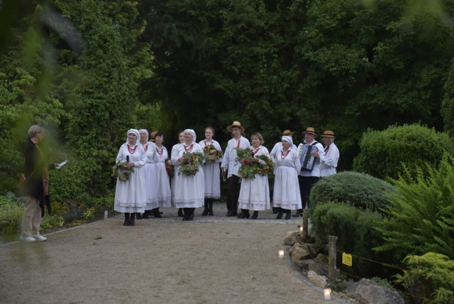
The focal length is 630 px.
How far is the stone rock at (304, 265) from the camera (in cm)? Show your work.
Edge pixels: (293, 264), (312, 262)
Real size ≈ 29.4 cm
Apparent size = √((312 - 293)² + (264 - 262)²) = 19 px
Depth = focal length · real size / apparent size = 630 · 29.4 / 19 = 974.8 cm
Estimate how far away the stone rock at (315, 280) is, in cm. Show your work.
Edge pixels: (307, 274), (327, 284)
Real size ≈ 30.9 cm
Apparent size = √((327 - 307)² + (284 - 274)²) = 22 px
Depth = focal length · real size / apparent size = 630 · 30.9 / 22 = 884.9 cm
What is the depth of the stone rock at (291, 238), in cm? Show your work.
Edge pixels: (284, 238), (300, 238)
Real size ≈ 29.6 cm
Apparent size = 300 - 284 = 16 px
Depth = focal length · real size / apparent size = 630 · 29.6 / 16 = 1165.5 cm
